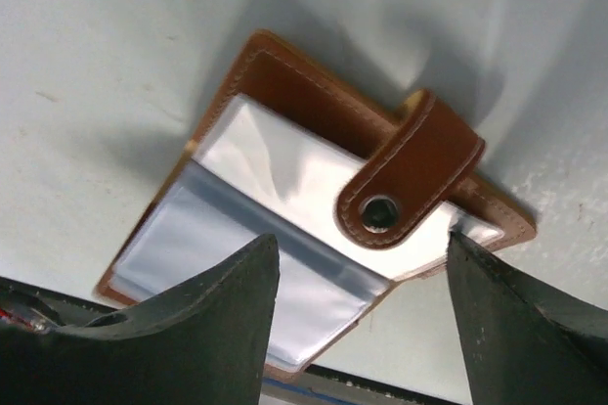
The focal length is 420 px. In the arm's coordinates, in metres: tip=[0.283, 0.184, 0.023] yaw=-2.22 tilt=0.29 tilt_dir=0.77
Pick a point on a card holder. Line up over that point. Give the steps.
Card holder: pixel (413, 149)
Spot straight below the gripper: (370, 218)
Offset right in the picture ≈ 0.016 m
Offset up in the picture ≈ 0.055 m
Picture right, in the arm's axes = (cos(yaw), sin(yaw)) = (cos(-2.22), sin(-2.22)) = (-0.605, -0.797)
Picture up, in the arm's axes = (-sin(yaw), cos(yaw)) = (0.797, -0.605)
Move = offset right * picture right + offset up * picture up = 0.016 * (-0.605, -0.797) + 0.055 * (0.797, -0.605) = (0.034, -0.046) m
New position = tip + move = (0.283, 0.184) + (0.034, -0.046) = (0.317, 0.138) m
Distance to move = sqrt(0.034^2 + (-0.046)^2) = 0.057 m
Lined up before moving (within 0.02 m)? 0.057 >= 0.02, so no
